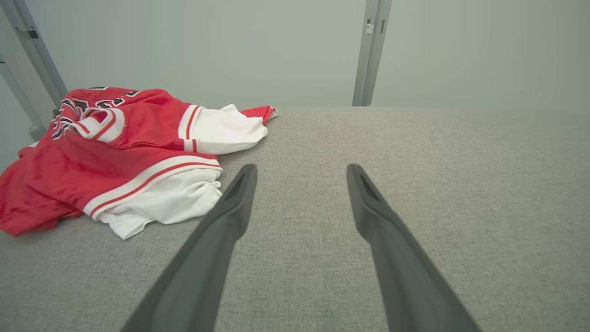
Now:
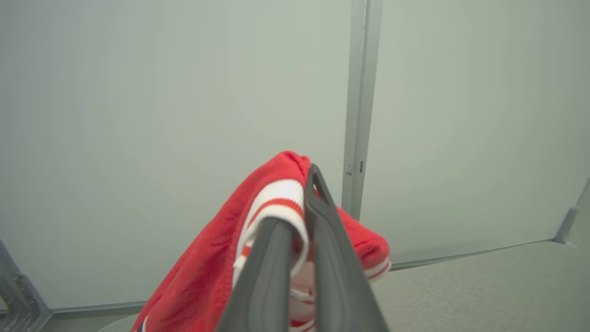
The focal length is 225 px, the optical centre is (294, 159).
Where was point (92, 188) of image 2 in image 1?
[148, 23]
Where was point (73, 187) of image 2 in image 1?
[133, 21]
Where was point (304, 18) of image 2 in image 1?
out of view
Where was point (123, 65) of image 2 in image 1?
out of view
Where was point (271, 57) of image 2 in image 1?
out of view
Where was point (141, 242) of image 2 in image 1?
[190, 84]
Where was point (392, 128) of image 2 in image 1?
out of view
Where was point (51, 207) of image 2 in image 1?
[117, 41]
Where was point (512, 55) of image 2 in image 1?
out of view
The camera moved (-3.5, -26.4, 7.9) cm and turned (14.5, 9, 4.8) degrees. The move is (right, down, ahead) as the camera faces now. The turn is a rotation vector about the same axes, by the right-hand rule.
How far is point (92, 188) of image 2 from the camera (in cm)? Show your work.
Match in image 1: (148, 23)
Lens distortion: too large to triangulate
Depth ≈ 54.3 cm
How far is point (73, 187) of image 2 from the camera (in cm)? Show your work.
Match in image 1: (133, 21)
Lens distortion: too large to triangulate
Depth ≈ 53.3 cm
